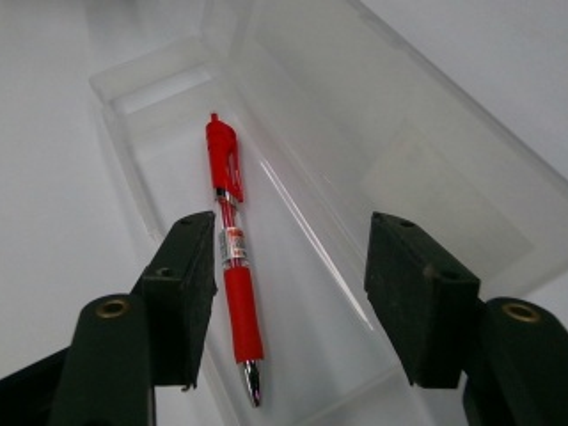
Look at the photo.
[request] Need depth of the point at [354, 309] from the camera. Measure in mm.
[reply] 165 mm
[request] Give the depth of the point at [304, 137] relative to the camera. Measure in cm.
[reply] 21.2 cm
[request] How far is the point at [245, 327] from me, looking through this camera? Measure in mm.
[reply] 151 mm
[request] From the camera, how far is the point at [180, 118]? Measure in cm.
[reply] 22.3 cm
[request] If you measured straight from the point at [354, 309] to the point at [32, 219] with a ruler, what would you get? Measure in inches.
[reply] 6.7 in
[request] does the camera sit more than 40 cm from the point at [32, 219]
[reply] No
